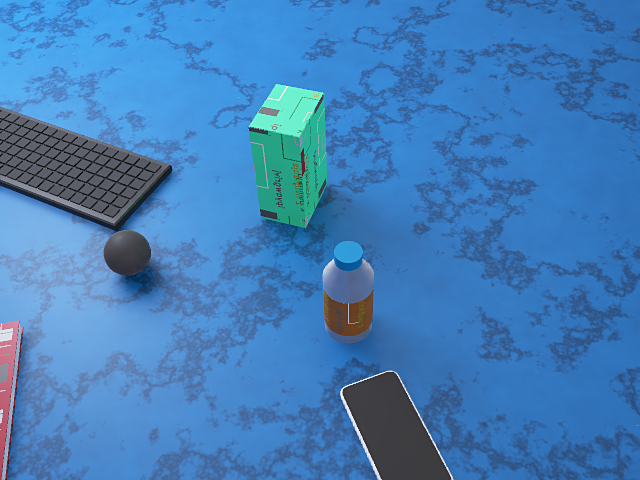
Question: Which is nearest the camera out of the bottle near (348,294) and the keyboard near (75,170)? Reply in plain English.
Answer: the bottle

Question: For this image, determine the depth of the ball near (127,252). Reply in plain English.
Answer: It's about 828 mm away.

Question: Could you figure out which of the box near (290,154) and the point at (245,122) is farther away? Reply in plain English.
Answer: Looks like the point at (245,122).

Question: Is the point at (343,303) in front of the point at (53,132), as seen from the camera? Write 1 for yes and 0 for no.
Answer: 1

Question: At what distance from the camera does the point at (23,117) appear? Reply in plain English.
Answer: Maybe 1060 mm.

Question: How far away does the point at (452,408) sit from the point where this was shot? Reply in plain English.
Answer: It's roughly 734 mm from the lens.

